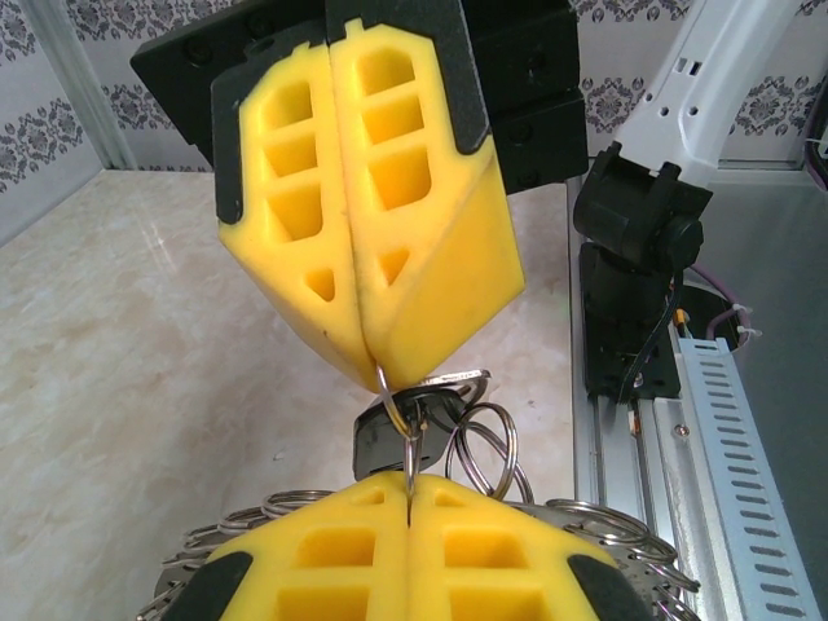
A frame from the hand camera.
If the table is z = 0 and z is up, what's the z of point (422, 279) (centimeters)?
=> 28.3 cm
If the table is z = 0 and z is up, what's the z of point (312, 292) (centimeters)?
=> 28.0 cm
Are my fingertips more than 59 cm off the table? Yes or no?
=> No
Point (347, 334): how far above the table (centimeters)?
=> 27.7 cm
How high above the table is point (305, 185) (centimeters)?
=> 29.0 cm
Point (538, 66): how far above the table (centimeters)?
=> 28.9 cm
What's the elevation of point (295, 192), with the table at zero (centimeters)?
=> 28.9 cm
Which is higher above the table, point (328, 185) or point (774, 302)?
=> Point (328, 185)
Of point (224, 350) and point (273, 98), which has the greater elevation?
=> Point (273, 98)
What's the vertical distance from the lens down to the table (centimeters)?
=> 33.1 cm
